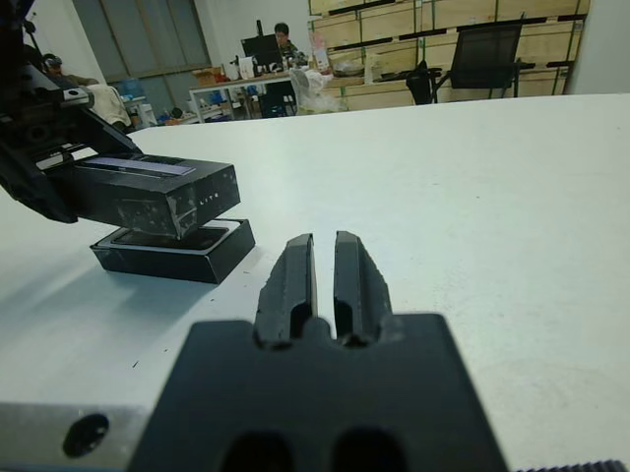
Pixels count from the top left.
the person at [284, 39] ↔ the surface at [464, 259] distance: 4202 mm
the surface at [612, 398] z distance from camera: 100 mm
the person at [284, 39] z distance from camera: 3473 mm
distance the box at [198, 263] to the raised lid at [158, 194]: 48 mm
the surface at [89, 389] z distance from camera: 133 mm
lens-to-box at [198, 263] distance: 183 mm
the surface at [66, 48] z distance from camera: 3143 mm
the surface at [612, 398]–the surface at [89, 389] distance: 215 mm
